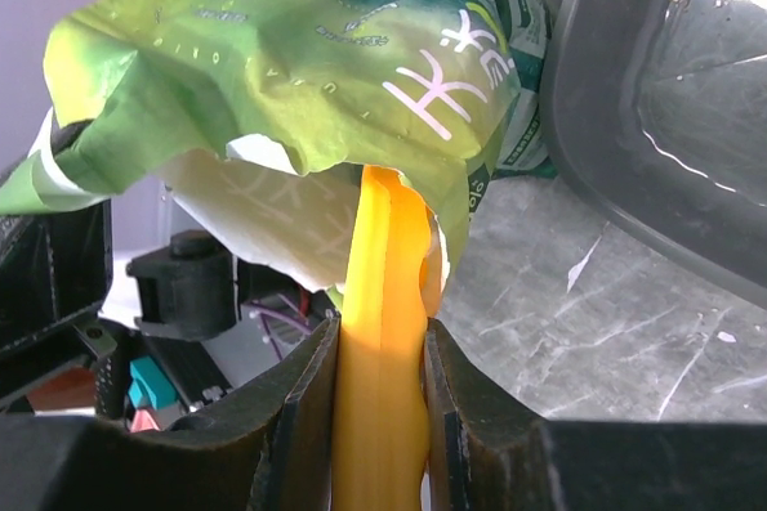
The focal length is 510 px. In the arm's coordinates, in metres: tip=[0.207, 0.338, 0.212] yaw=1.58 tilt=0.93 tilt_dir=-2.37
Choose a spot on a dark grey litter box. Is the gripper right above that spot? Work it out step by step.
Dark grey litter box: at (674, 101)
Spot straight below the gripper: (634, 232)
Offset right in the picture ~ 0.013 m
Offset up in the picture ~ 0.071 m
Picture right, in the arm's axes = (cos(yaw), sin(yaw)) = (cos(1.58), sin(1.58)) = (-0.009, 1.000)
Picture up, in the arm's axes = (-sin(yaw), cos(yaw)) = (-1.000, -0.009)
Move = offset right * picture right + offset up * picture up = 0.013 * (-0.009, 1.000) + 0.071 * (-1.000, -0.009) = (-0.071, 0.012) m
New position = tip + move = (0.207, 0.338) + (-0.071, 0.012) = (0.136, 0.350) m
Distance to move = sqrt((-0.071)**2 + 0.012**2) = 0.072 m
Lined up (within 0.02 m)? 0.072 >= 0.02, so no
